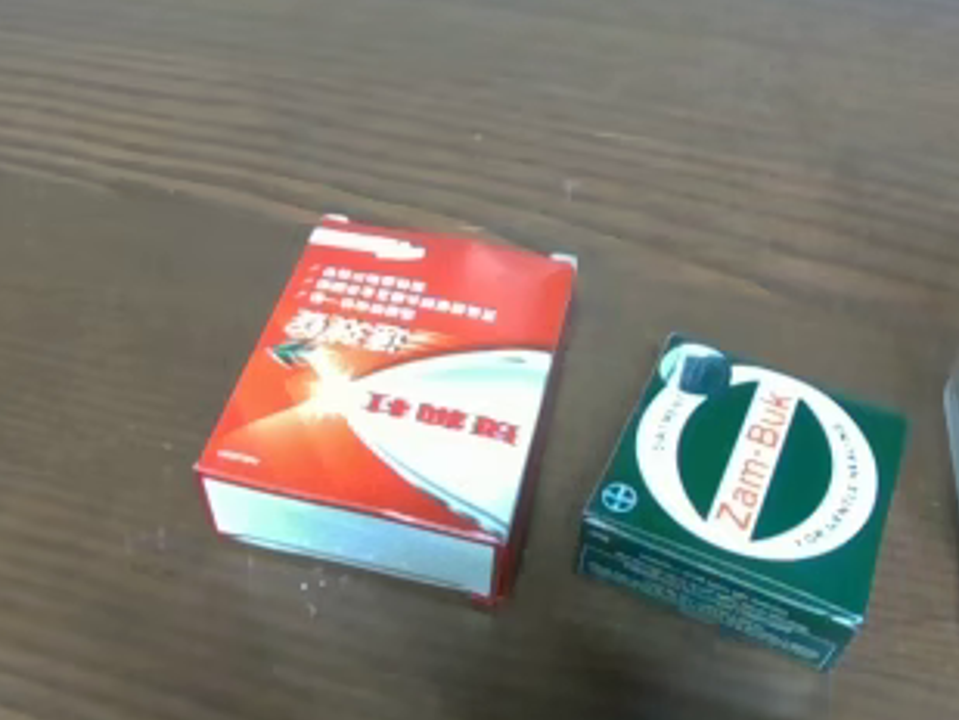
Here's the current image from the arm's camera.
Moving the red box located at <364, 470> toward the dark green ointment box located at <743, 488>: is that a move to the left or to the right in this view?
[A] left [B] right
B
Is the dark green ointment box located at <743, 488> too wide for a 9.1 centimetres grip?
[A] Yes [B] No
B
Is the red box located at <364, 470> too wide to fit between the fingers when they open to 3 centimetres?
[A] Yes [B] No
A
